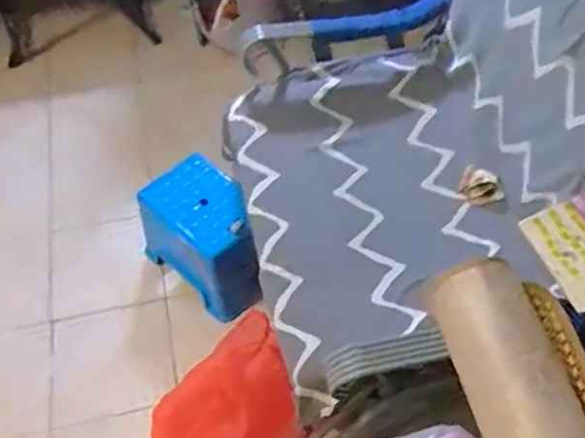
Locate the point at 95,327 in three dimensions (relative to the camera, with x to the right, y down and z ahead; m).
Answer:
(-0.502, 0.279, 1.630)

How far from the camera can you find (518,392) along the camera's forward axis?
63.5cm

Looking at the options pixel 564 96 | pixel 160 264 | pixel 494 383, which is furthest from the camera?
pixel 160 264

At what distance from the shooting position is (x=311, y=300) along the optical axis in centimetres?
120.5

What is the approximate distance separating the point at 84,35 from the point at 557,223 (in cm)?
185.6

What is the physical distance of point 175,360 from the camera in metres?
1.541

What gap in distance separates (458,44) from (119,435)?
1179 millimetres

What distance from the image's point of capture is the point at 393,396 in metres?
1.153

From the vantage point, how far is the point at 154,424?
52.76 inches

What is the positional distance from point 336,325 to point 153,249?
638mm

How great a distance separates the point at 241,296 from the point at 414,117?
1.964ft

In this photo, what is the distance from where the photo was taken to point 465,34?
1427 mm

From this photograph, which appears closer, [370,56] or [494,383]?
[494,383]

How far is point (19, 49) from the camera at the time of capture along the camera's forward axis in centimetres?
225.0

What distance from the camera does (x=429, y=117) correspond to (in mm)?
1482

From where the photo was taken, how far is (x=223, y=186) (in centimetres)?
152.5

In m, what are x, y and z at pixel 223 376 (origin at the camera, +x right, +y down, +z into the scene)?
(-0.143, 0.330, 1.309)

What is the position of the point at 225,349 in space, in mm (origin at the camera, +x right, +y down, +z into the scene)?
(-138, 273, 1304)

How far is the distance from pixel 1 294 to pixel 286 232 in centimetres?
89.8

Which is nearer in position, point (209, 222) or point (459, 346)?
point (459, 346)

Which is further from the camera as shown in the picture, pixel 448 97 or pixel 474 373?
pixel 448 97

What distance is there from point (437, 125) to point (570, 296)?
28.42 inches

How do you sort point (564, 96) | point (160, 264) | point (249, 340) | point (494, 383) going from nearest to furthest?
point (494, 383) → point (564, 96) → point (249, 340) → point (160, 264)
